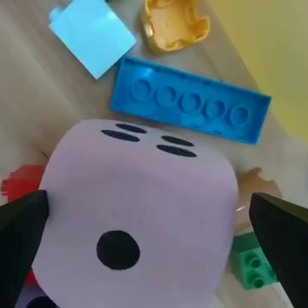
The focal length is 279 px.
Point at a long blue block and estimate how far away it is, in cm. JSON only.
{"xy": [190, 99], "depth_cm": 16.5}
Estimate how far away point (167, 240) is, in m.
0.105
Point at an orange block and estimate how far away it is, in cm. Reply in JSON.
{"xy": [175, 21], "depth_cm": 14.9}
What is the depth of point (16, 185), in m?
0.153
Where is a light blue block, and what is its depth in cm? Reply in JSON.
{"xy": [92, 36], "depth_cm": 14.6}
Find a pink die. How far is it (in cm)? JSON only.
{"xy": [137, 217], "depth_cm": 10.5}
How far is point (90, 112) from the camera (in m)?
0.170
